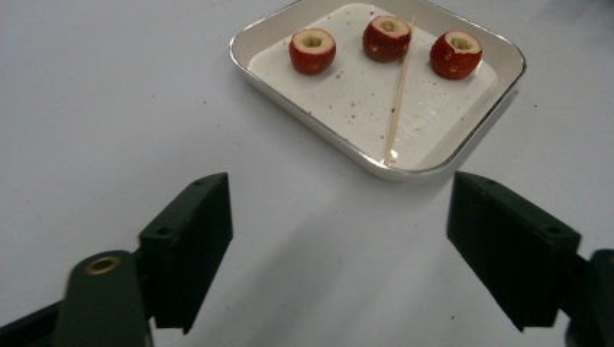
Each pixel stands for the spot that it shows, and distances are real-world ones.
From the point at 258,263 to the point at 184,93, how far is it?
4.69 inches

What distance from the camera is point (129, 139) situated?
0.173 m

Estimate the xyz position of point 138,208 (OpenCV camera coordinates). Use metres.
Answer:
(-0.081, 0.017, 0.150)

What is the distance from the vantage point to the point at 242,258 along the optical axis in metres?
0.139

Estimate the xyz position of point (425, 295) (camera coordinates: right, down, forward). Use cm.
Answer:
(5.0, 5.2, 13.4)

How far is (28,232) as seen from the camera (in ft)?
0.463

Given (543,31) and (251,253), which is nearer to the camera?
(251,253)

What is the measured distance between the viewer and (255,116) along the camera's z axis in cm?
18.7

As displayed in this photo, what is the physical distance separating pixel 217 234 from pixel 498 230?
74mm

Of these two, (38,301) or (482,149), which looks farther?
(482,149)

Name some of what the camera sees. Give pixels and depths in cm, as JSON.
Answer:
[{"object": "skewer", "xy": [400, 93], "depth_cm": 19.8}, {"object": "tray", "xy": [348, 93], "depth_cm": 19.7}, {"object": "fruits", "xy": [385, 38], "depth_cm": 20.0}]

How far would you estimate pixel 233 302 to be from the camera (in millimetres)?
129

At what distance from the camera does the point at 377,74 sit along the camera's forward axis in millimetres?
208

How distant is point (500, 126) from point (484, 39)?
0.070 meters

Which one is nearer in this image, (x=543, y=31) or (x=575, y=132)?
(x=575, y=132)

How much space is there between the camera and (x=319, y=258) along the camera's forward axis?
0.463 feet

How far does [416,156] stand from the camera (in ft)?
0.565
